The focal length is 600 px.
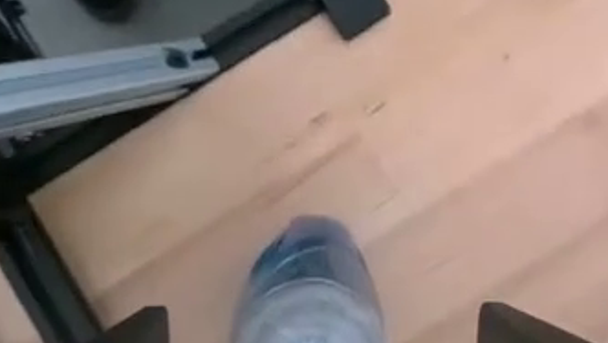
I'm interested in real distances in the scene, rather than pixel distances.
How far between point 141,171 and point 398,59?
0.13 m

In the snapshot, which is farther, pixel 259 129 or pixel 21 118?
pixel 259 129

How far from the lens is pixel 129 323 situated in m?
0.09

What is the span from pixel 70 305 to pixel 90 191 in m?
0.06

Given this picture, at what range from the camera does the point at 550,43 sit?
0.29 metres

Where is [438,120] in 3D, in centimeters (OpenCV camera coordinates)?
(6.2, -2.3, 28.4)

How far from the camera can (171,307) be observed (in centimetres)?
26.6

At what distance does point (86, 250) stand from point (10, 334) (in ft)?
0.17

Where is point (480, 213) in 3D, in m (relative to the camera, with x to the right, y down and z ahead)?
(0.081, 0.020, 0.277)

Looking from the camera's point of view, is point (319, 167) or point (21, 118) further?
point (319, 167)

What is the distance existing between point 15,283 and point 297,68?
6.27 inches

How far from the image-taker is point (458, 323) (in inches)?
10.56

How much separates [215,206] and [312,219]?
4.5 centimetres

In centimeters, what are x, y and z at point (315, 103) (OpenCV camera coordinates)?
(0.5, -3.1, 28.4)

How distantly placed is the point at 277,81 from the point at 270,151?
0.03m

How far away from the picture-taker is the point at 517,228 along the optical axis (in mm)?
276

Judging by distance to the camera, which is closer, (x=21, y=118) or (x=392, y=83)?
(x=21, y=118)

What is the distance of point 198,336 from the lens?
0.867 feet

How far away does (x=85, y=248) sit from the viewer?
0.27 metres

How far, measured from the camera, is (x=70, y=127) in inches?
10.75

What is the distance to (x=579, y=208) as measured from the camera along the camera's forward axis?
10.96 inches
